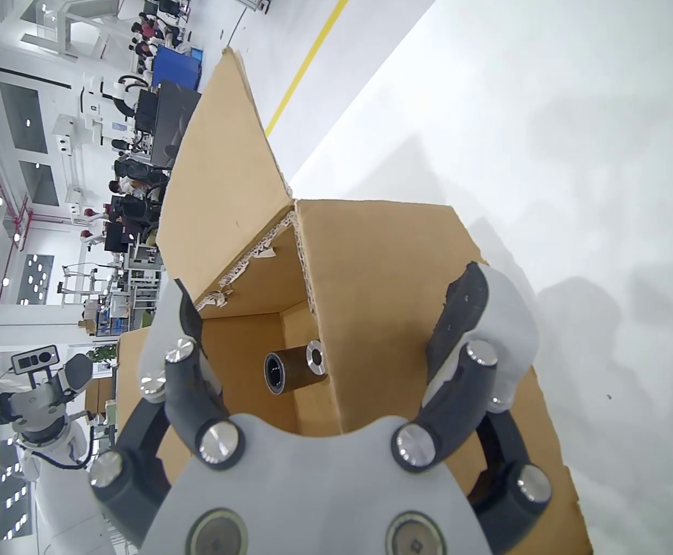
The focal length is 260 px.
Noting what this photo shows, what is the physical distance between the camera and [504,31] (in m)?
0.192

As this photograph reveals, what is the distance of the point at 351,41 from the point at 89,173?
5967mm

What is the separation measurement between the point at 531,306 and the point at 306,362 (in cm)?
24.6

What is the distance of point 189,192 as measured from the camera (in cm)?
23.1

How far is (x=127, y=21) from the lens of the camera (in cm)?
376.2

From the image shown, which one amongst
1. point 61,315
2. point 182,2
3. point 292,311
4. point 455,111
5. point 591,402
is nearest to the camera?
point 591,402

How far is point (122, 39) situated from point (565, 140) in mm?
6892

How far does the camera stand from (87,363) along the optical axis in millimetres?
381

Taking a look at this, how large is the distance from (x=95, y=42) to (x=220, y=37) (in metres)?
3.079

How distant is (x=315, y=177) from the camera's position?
15.55 inches

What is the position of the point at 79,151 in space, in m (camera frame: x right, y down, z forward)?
(-4.869, -2.368, 4.334)

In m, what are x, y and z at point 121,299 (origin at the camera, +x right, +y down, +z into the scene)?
(-4.095, 0.428, 4.688)

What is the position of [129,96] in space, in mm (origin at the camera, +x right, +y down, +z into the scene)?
(-2580, -2249, 2863)

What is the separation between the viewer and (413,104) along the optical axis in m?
0.262

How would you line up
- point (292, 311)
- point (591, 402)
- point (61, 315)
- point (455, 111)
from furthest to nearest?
point (61, 315) > point (292, 311) > point (455, 111) > point (591, 402)

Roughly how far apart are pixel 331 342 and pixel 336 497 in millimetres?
73

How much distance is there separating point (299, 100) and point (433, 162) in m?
1.768

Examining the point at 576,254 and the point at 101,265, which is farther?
the point at 101,265

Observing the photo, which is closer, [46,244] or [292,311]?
[292,311]

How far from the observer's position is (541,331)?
18.7 cm

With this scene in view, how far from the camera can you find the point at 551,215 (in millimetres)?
180

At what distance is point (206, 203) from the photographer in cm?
21.2

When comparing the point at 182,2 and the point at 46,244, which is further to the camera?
the point at 46,244
